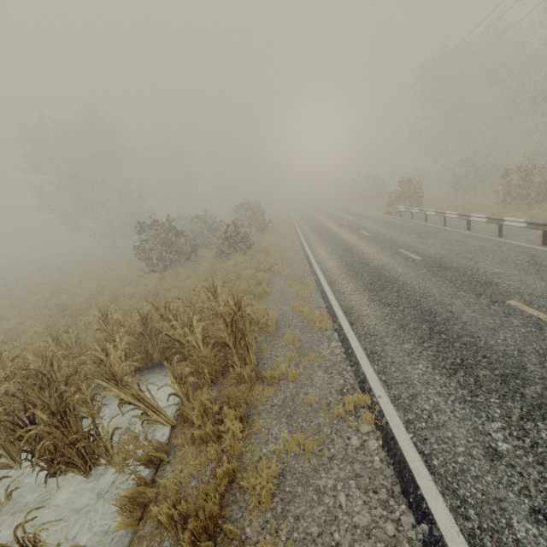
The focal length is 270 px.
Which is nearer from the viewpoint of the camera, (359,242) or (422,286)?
(422,286)

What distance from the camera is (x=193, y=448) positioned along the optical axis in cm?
439

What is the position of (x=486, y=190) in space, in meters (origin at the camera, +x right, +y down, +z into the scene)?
(17.54, -6.86, 22.50)

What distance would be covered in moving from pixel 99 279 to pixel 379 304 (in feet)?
65.1

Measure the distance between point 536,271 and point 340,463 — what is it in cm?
770

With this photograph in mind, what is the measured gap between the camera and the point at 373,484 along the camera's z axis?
3.35 metres

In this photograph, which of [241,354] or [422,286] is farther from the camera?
[422,286]

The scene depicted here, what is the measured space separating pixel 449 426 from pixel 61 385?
23.9 feet

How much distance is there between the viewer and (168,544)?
3.17 metres

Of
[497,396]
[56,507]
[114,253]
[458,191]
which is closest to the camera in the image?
[497,396]

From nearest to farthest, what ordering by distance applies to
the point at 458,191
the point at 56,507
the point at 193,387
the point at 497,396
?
the point at 497,396 → the point at 56,507 → the point at 193,387 → the point at 458,191

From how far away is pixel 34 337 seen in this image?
966 centimetres

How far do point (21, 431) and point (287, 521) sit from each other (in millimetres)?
3995

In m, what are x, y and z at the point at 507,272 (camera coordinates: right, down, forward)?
(6.54, -0.04, 7.65)

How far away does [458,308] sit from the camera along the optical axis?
630cm

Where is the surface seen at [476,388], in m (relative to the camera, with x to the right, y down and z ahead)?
(3.06, 1.73, 4.12)

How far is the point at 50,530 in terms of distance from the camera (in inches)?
162

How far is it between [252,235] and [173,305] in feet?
50.4

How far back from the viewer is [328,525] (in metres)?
3.04

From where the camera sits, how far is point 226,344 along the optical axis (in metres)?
5.75

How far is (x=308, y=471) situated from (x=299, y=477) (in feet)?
0.48

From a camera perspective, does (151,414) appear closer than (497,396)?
No
